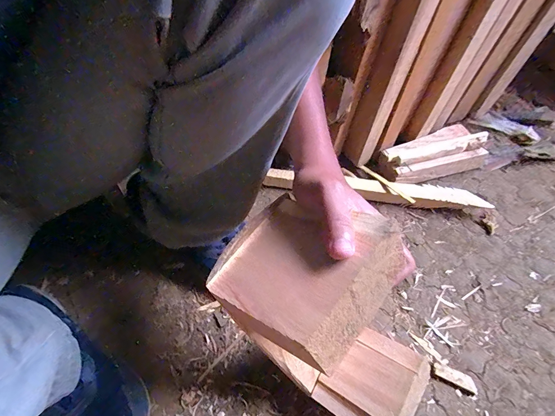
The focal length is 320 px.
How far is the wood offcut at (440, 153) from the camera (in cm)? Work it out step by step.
Opposite edges: (378, 166), (488, 138)
Actual size ≈ 22.4 cm
Apparent size = √((488 - 378)² + (166 - 138)²) = 114 px
Distance = focal length × actual size / apparent size = 320 × 22.4 / 114 = 62.9 cm
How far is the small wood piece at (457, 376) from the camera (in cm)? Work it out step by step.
Opposite edges: (432, 366), (477, 389)
Actual size ≈ 7.2 cm
Apparent size = √((477 - 432)² + (389 - 366)²) = 51 px
Distance = focal length × actual size / apparent size = 320 × 7.2 / 51 = 45.2 cm
